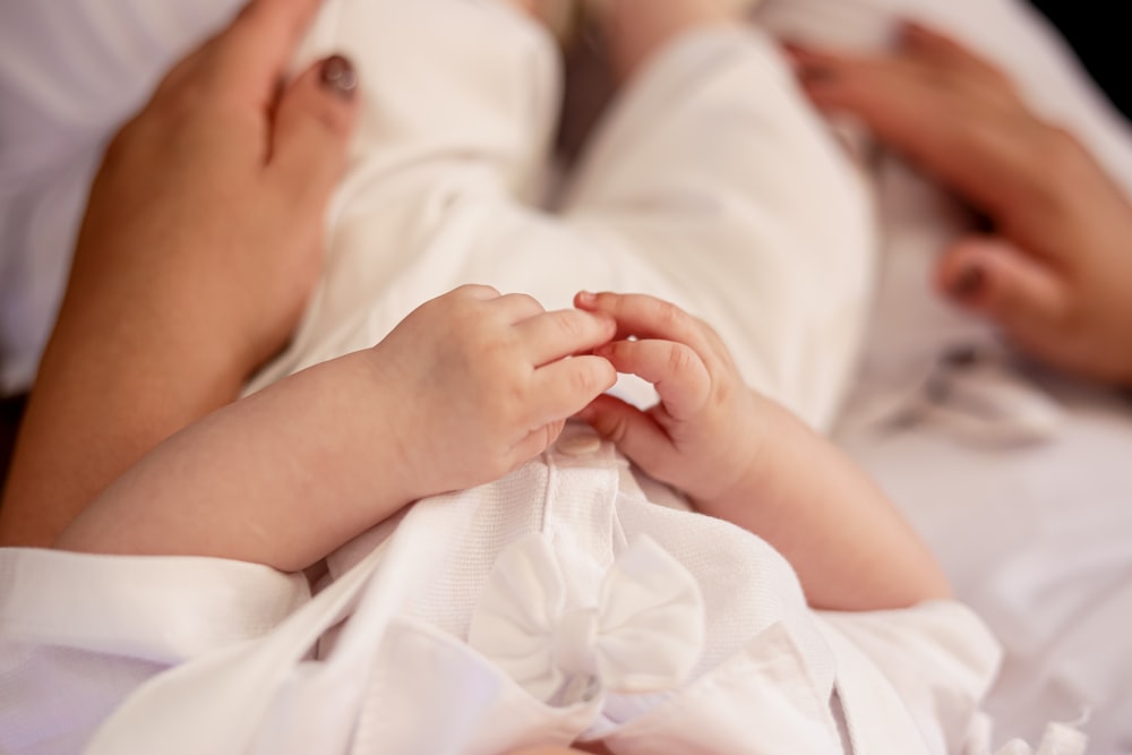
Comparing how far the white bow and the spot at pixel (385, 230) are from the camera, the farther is the spot at pixel (385, 230).
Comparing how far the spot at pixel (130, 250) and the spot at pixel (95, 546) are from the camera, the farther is the spot at pixel (130, 250).
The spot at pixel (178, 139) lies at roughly 19.9 inches from the camera.
